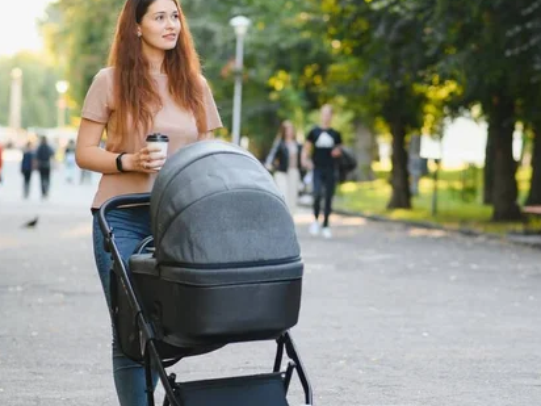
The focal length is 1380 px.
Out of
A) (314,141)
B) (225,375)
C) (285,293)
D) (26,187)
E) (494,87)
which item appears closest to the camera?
(285,293)

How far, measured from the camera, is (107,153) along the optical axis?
5.26m

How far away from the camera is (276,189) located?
4611 mm

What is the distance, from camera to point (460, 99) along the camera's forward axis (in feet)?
87.4

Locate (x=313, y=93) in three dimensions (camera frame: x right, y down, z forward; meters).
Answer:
(1.45, -3.70, 46.94)

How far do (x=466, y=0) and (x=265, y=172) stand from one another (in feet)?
60.0

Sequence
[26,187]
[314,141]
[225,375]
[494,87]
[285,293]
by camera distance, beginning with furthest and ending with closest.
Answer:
1. [26,187]
2. [494,87]
3. [314,141]
4. [225,375]
5. [285,293]

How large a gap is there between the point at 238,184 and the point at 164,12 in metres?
1.13

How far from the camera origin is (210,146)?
15.3 feet

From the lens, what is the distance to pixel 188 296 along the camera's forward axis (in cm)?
446

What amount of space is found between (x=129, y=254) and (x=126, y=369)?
46cm

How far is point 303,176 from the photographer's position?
122ft

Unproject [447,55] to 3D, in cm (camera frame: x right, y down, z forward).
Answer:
(309, -258, 2415)

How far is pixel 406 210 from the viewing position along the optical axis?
110ft

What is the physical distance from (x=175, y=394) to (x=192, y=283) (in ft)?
1.57

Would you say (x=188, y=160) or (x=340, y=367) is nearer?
(x=188, y=160)

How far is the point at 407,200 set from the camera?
34188mm

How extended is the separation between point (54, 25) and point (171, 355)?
54256 millimetres

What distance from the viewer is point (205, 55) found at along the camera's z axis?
4771 centimetres

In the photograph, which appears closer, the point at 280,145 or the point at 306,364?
the point at 306,364

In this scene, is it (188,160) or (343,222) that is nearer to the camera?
(188,160)

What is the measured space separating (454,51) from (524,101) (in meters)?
3.17

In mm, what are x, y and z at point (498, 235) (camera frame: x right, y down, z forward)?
(3922, 566, 23733)
